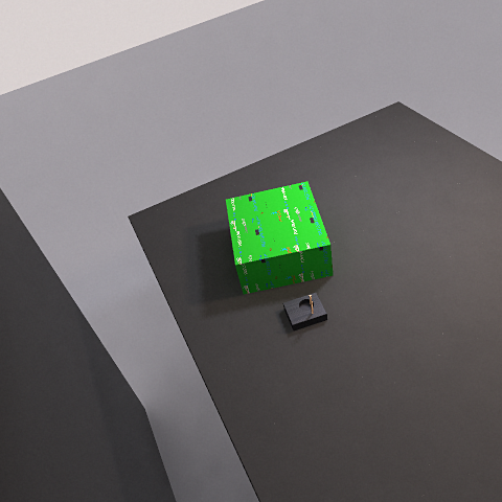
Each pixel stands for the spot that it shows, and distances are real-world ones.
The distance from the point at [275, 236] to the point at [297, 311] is 174 mm.
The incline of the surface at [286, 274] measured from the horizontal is 90 deg.
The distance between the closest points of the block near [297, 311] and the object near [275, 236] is 55 mm.
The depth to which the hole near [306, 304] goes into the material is 13 mm.
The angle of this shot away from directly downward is 46 deg.
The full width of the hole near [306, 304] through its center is 31 mm.
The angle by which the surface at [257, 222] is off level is 0 deg.
